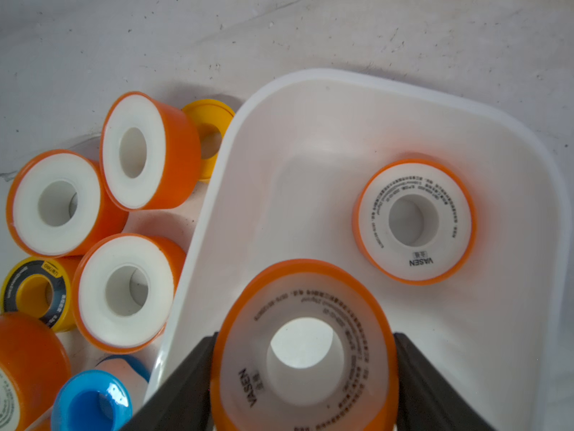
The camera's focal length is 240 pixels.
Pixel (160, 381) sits 11.7 centimeters from the camera.
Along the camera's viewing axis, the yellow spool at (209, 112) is 18.0 centimeters out.
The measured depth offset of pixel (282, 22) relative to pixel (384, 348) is 11.1 centimeters.
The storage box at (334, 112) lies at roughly 14.0 centimeters from the camera.
